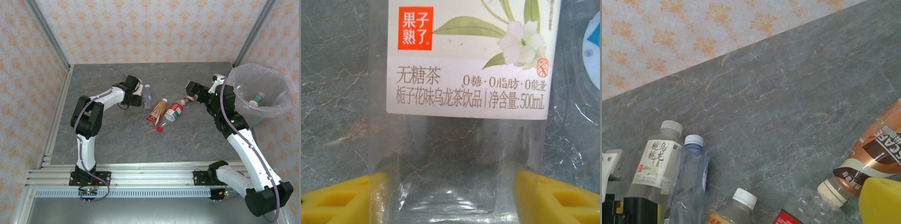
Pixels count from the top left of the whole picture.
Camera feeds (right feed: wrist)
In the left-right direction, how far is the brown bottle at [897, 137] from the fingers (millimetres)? 196 to the right
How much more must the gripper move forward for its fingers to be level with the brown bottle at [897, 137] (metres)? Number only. 0.18
